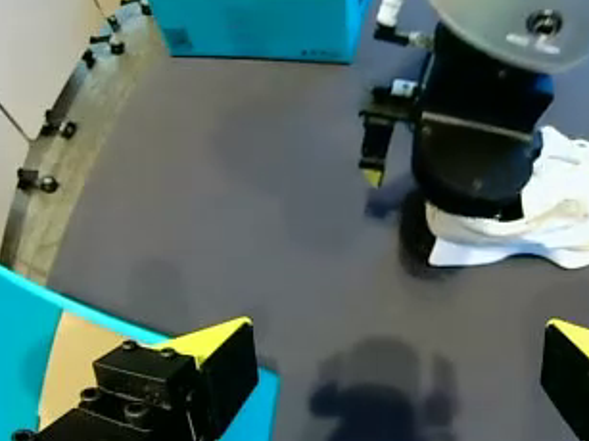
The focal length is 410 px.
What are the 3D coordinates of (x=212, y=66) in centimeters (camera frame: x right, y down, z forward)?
(-13.5, -22.7, 58.0)

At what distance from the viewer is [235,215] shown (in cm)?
46.2

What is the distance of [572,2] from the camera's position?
0.11m

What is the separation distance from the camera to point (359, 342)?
379mm

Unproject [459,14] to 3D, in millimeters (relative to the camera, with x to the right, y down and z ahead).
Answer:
(67, -89, 147)

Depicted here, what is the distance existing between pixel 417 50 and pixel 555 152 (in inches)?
11.45

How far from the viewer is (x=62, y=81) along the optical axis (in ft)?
5.71

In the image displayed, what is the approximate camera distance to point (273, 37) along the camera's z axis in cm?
52.1

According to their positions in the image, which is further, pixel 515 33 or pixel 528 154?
pixel 528 154

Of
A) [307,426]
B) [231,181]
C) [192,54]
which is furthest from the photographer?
[192,54]

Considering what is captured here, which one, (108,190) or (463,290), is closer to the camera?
(463,290)

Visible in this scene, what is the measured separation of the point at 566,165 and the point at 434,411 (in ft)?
0.87

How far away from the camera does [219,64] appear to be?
57.9 cm

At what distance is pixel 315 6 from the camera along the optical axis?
454 millimetres

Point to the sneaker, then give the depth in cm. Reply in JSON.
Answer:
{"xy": [570, 209], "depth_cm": 29.9}

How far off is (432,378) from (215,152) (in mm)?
361

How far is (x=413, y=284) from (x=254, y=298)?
163 millimetres

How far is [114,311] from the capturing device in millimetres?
438
